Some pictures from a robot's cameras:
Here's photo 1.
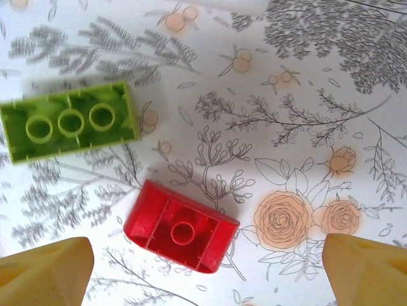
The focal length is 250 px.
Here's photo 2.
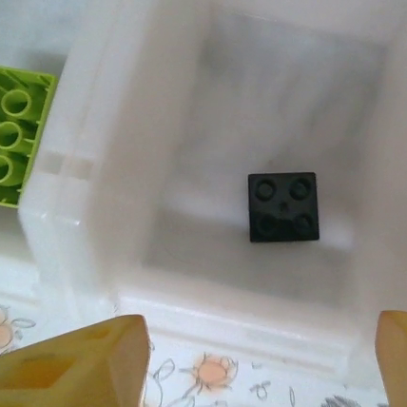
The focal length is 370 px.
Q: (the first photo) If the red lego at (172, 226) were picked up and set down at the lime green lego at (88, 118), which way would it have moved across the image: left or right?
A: left
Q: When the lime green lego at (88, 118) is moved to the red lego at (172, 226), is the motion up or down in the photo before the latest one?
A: down
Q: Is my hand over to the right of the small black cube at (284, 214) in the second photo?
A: no
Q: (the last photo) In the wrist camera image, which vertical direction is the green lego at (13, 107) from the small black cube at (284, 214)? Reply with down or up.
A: up
